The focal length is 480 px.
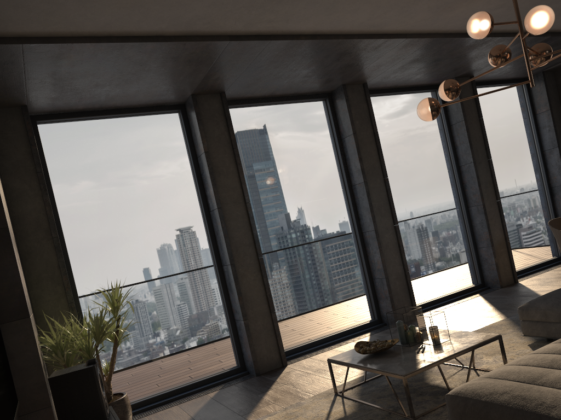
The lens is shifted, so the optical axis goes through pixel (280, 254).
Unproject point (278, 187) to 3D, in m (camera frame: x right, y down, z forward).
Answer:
(-0.02, -0.78, 5.68)

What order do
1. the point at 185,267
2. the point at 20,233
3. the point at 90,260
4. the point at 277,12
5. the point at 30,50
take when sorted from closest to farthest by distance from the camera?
the point at 30,50 < the point at 277,12 < the point at 20,233 < the point at 90,260 < the point at 185,267

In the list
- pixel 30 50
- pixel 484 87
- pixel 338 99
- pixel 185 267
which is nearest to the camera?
pixel 30 50

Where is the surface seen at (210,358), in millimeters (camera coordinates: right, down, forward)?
(-745, 1114, 5161)

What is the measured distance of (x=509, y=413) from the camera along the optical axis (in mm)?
2237

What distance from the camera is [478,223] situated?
6864mm

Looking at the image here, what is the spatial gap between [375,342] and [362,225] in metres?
2.44

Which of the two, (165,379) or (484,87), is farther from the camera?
(484,87)

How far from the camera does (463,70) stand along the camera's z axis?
253 inches

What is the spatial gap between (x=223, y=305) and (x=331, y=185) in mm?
2026

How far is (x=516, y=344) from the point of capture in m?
4.14

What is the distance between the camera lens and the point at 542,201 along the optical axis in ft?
25.4

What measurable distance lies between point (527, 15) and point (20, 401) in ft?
14.1

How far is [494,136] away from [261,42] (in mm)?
4742

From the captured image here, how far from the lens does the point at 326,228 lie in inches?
233

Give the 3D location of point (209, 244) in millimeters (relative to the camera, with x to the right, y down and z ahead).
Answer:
(-771, -104, 5255)

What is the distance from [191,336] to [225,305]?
0.49m

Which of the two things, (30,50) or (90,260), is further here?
(90,260)

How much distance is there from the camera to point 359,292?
607cm

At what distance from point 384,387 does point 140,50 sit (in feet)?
10.7

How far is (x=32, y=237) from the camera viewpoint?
4267 millimetres

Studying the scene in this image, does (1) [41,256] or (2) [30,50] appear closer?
(2) [30,50]

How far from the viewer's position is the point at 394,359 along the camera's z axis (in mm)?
3447
